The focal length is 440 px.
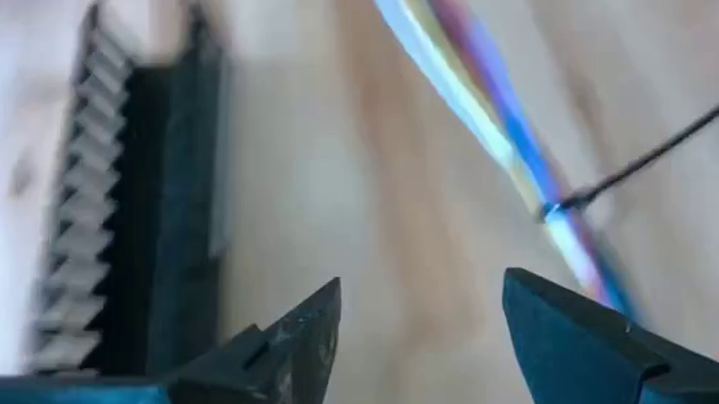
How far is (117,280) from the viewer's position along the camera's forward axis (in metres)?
0.197

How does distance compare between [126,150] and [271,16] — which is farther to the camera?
[271,16]

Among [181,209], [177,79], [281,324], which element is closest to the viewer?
[281,324]

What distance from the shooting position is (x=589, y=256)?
18.9 centimetres

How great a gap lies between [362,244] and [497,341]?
73 millimetres

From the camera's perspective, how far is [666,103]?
0.691ft

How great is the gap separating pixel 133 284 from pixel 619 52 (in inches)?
10.48

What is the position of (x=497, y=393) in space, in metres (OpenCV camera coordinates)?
(0.057, 0.080, 0.174)

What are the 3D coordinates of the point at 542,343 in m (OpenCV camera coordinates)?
(0.036, 0.028, 0.082)

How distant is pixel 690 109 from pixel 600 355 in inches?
8.14

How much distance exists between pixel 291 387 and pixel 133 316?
15.9cm

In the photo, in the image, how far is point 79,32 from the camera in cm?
25.0

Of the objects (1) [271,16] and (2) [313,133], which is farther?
(1) [271,16]

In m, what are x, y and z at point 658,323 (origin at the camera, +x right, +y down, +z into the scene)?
(0.129, 0.053, 0.178)

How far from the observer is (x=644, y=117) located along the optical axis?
0.687 ft

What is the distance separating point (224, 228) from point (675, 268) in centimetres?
20.7

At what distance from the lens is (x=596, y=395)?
0.065m

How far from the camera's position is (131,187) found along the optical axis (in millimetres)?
212

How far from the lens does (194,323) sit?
6.82 inches

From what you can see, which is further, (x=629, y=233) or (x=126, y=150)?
(x=126, y=150)

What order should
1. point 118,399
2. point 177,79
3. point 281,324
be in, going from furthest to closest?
point 177,79, point 281,324, point 118,399

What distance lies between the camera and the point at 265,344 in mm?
65

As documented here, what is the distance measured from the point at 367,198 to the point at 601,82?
13.6cm
